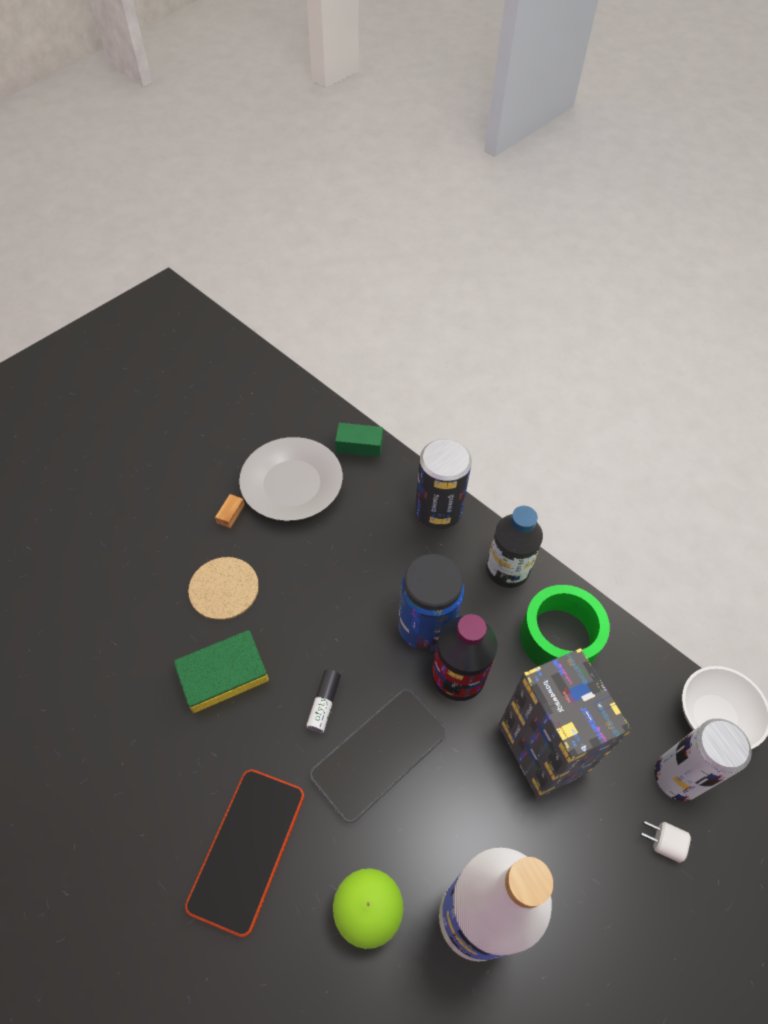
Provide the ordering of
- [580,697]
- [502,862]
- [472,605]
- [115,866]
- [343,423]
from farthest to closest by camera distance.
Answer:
[343,423] > [472,605] > [115,866] > [580,697] > [502,862]

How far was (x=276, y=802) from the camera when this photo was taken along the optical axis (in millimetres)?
795

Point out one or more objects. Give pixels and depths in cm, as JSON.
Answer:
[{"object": "coaster", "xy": [223, 588], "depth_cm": 94.2}]

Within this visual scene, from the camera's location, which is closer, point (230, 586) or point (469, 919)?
point (469, 919)

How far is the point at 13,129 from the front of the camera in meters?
2.90

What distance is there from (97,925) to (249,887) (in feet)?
0.51

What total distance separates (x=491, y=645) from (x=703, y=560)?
1.28m

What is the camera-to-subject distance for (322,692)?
851mm

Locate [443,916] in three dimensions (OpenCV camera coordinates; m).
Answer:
(0.057, 0.390, 0.702)

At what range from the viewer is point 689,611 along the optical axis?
5.870 feet

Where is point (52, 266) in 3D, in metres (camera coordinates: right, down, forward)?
(-1.117, -0.827, 2.453)

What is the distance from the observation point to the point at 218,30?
11.115 ft

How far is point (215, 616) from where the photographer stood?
0.92m

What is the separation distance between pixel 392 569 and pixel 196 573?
0.26 m

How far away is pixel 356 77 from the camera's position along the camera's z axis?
3174 mm

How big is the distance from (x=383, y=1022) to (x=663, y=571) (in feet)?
4.58

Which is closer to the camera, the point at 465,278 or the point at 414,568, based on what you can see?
the point at 414,568

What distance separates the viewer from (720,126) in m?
3.01
